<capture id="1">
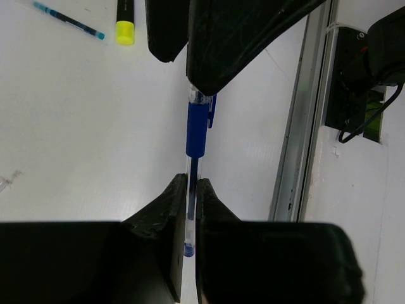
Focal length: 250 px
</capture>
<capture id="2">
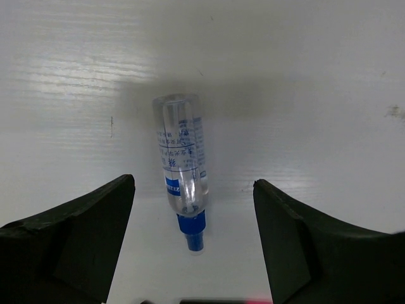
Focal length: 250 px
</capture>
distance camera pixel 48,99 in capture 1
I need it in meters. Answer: The distance between the lens and pixel 48,99 in capture 1 is 0.369 meters.
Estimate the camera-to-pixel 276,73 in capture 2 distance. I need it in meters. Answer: Looking through the camera, pixel 276,73 in capture 2 is about 0.185 meters away.
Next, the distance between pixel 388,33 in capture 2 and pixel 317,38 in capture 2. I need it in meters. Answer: Measured in 3D, the distance from pixel 388,33 in capture 2 to pixel 317,38 in capture 2 is 0.056 meters.
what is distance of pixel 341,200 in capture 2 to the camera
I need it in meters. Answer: Pixel 341,200 in capture 2 appears at a camera distance of 0.234 meters.
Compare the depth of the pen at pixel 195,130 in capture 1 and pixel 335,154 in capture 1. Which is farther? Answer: Of the pen at pixel 195,130 in capture 1 and pixel 335,154 in capture 1, the more remote from the camera is pixel 335,154 in capture 1.
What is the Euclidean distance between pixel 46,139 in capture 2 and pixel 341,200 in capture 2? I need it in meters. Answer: The distance separating pixel 46,139 in capture 2 and pixel 341,200 in capture 2 is roughly 0.259 meters.
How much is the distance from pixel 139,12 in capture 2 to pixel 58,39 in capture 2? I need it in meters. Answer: Taking depth into account, pixel 139,12 in capture 2 and pixel 58,39 in capture 2 are 0.056 meters apart.
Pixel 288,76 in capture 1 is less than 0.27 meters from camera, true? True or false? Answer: False
